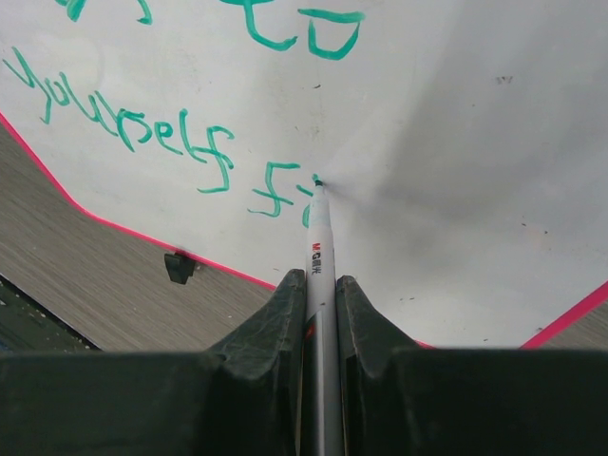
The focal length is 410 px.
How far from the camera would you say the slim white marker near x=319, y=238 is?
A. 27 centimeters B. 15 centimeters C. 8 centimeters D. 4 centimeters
B. 15 centimeters
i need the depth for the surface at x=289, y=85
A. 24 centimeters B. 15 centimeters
B. 15 centimeters
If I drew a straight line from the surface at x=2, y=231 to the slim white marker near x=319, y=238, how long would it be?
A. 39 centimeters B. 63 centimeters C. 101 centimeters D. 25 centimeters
A. 39 centimeters
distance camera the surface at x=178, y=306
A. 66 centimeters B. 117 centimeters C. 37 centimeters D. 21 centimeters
C. 37 centimeters
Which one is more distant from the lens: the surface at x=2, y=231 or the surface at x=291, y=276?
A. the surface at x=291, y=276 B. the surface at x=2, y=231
B. the surface at x=2, y=231
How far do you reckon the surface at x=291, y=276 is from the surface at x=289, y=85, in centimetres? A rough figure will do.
7 centimeters.
